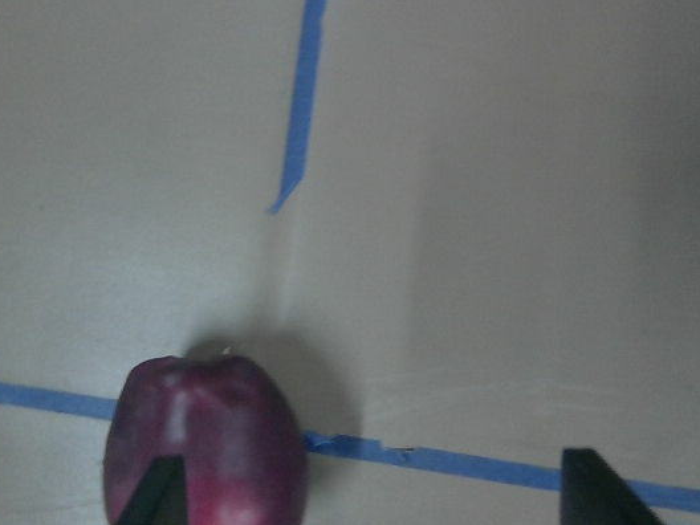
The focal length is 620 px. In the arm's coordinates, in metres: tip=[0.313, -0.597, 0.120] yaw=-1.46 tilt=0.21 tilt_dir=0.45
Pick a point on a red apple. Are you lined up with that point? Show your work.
Red apple: pixel (216, 411)
Where the gripper would land: (370, 393)
Gap right in the image ≈ -0.059 m
Gap up in the image ≈ 0.001 m
Image right, in the arm's axes = (cos(yaw), sin(yaw)) = (cos(-1.46), sin(-1.46)) = (0.111, -0.994)
Image up, in the arm's axes = (-sin(yaw), cos(yaw)) = (0.994, 0.111)
Move = gap right · image right + gap up · image up = -0.059 · (0.111, -0.994) + 0.001 · (0.994, 0.111) = (-0.006, 0.059) m
New position = tip + move = (0.313, -0.597) + (-0.006, 0.059) = (0.307, -0.538) m
Length of the move = √((-0.006)² + 0.059²) = 0.059 m
Lined up (within 0.02 m)? 0.059 ≥ 0.02, so no
